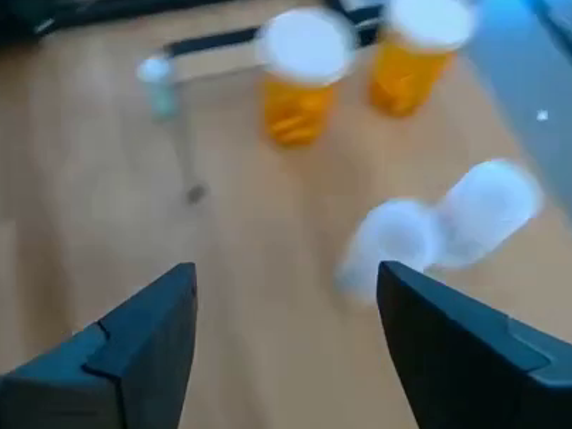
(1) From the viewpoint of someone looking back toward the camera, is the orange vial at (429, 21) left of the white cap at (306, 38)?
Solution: yes
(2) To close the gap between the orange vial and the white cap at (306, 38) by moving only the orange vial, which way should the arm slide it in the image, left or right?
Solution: left
